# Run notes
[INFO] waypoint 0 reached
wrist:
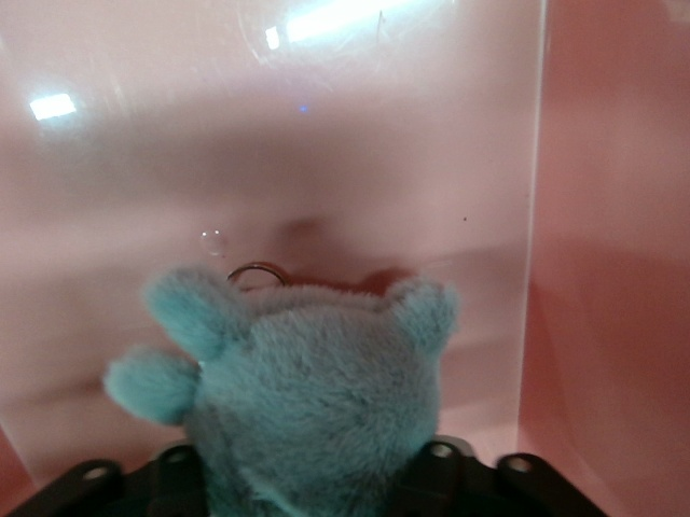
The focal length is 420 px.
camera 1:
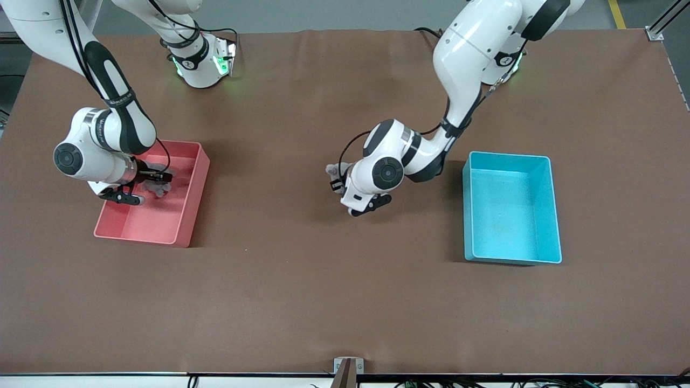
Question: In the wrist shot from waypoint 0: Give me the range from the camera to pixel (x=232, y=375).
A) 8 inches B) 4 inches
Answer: B) 4 inches

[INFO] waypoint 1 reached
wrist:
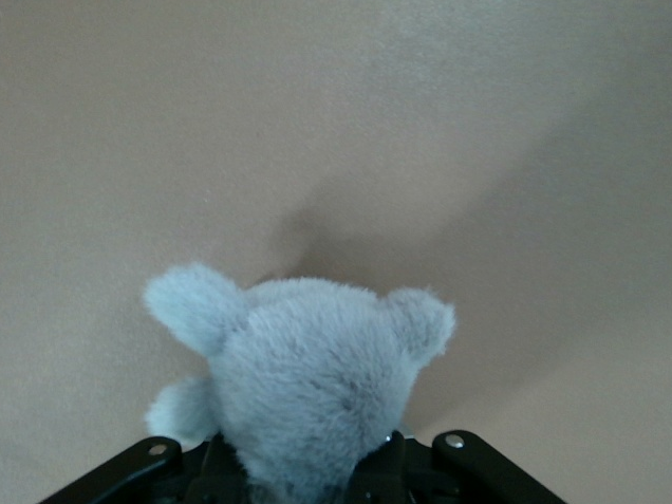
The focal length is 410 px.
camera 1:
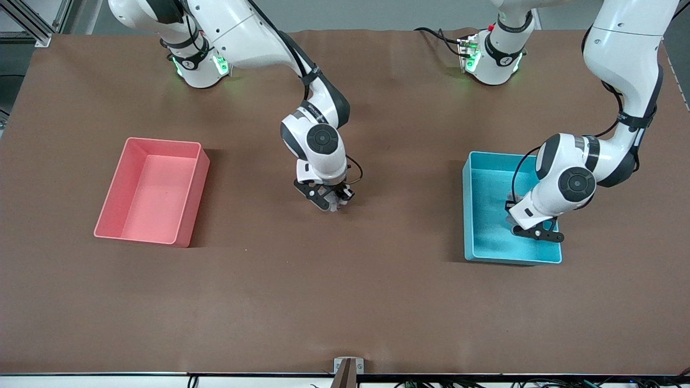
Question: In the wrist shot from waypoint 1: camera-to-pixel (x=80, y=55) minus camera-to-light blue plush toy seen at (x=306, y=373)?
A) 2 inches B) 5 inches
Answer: A) 2 inches

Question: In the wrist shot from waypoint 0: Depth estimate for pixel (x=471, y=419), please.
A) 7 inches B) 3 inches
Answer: A) 7 inches

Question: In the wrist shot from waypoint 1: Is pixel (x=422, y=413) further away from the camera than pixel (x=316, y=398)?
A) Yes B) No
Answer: A) Yes

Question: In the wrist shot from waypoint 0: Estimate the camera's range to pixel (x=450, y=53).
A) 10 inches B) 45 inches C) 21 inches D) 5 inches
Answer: D) 5 inches

